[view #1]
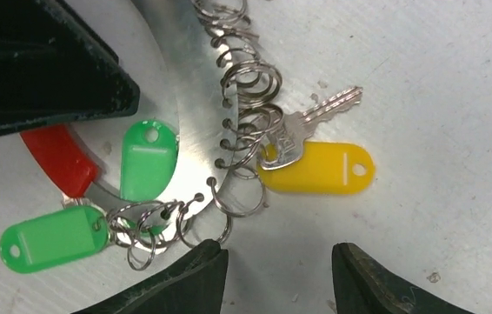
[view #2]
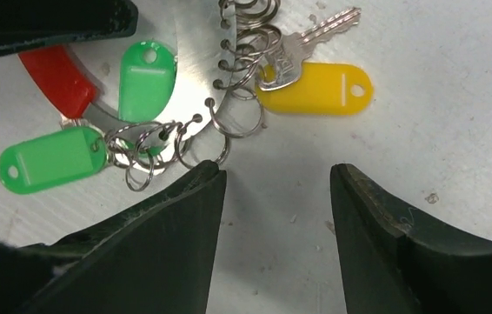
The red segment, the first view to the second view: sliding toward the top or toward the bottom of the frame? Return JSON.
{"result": "toward the top"}
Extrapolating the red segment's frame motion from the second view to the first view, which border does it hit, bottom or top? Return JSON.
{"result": "bottom"}
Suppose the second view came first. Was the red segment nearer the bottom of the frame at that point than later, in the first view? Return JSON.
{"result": "no"}
